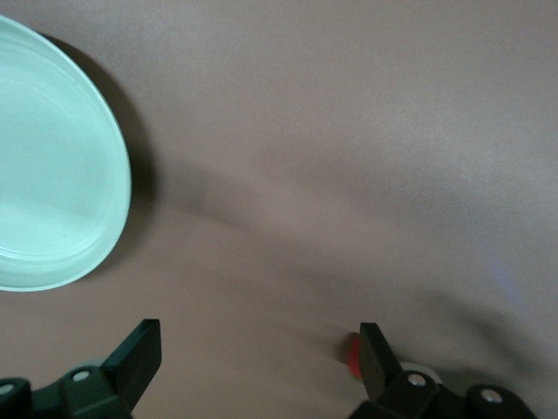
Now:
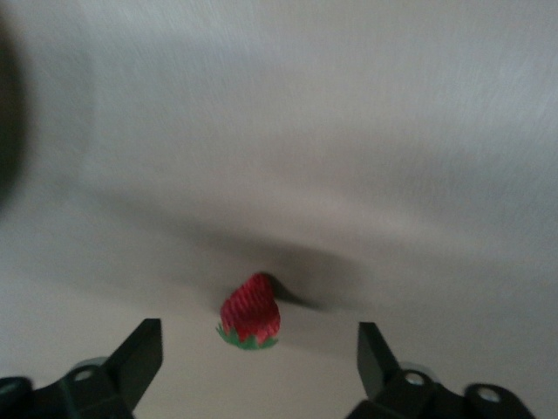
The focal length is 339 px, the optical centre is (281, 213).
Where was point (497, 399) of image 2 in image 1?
on the gripper
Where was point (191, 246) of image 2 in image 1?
[246, 299]
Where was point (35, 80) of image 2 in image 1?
[167, 197]
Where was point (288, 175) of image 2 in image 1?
[312, 265]
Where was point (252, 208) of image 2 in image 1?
[288, 281]
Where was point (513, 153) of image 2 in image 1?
[425, 267]
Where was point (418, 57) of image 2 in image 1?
[386, 219]
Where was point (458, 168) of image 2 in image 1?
[399, 271]
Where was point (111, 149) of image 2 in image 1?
[207, 240]
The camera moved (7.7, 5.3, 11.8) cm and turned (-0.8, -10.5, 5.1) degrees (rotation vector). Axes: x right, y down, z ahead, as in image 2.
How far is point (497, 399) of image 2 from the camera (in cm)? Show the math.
Same point in image 1: it moves with the camera, so can't triangulate
Depth ≈ 9.3 cm
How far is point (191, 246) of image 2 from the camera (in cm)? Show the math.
Same point in image 1: (246, 299)
Lens distortion: small
Without the rotation = (246, 299) rotated by (0.8, 10.5, -5.1) degrees = (316, 294)
Parallax in x = 316 - 191 = 125 px
Pixels from centre = 316 - 281 = 35 px
Depth = (focal length · move right - pixels from centre · move ahead) / parallax = (339 · 7.7 - 35 · 11.8) / 125 = (2610.3 - 413) / 125 = 2197.3 / 125 = 17.6 cm
